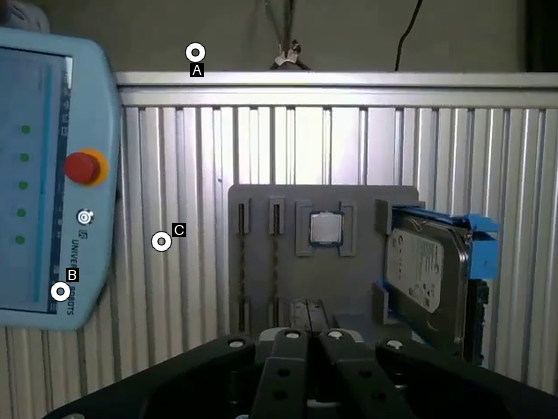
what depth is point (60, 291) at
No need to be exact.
35 cm
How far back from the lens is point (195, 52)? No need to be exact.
114 cm
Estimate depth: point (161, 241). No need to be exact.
38 cm
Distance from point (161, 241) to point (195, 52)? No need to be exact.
95 cm
